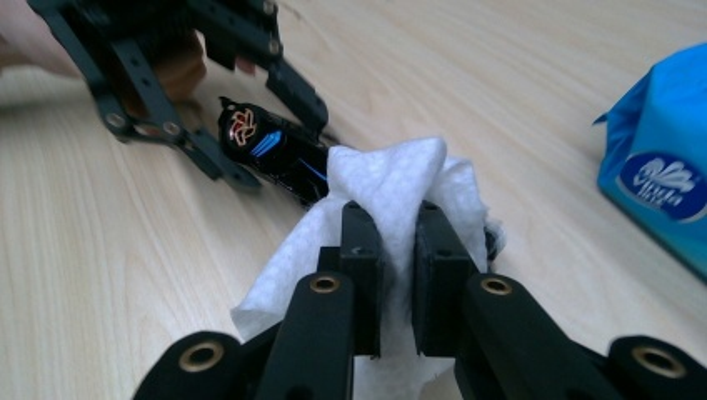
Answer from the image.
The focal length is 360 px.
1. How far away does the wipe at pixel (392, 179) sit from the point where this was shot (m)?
0.088m.
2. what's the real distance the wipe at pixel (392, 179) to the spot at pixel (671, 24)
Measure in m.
0.336m.
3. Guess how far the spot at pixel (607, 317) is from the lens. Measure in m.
0.154m.
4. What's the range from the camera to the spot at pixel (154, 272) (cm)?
18.5cm.
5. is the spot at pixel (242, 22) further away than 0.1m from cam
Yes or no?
Yes.
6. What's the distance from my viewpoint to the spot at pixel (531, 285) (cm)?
16.5cm.
